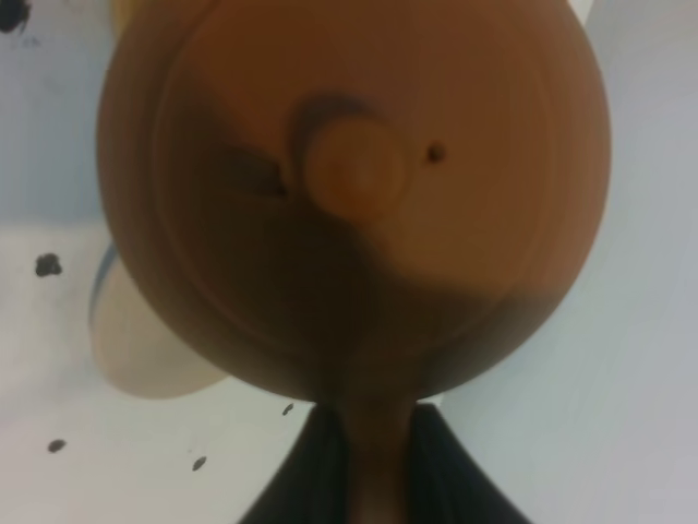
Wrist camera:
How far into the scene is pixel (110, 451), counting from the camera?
287 millimeters.
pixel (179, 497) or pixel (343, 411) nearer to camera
Pixel (343, 411).
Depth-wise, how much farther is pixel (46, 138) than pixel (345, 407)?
85 millimeters.
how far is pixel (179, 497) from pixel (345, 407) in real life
278 millimeters.
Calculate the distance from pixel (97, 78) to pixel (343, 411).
137 millimeters.
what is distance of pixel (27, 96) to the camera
181 millimeters.
